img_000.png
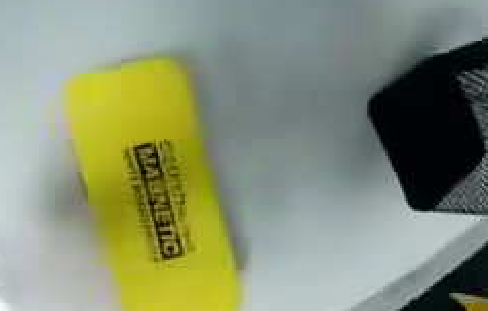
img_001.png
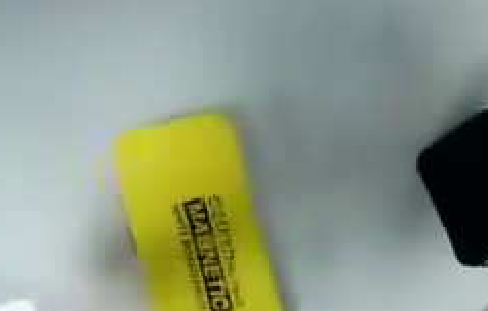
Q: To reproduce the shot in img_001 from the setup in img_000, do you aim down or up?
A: up
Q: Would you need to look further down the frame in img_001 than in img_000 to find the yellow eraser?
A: yes
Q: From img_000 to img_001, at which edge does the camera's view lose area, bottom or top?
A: bottom
